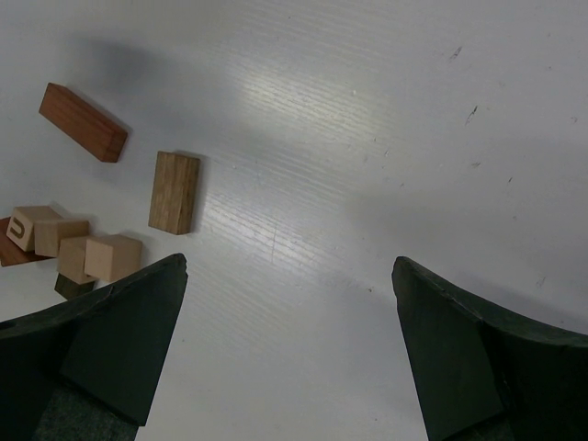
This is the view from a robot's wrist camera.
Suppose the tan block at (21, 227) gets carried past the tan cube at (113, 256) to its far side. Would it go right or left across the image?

right

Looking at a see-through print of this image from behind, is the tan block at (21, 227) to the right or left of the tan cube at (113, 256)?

right

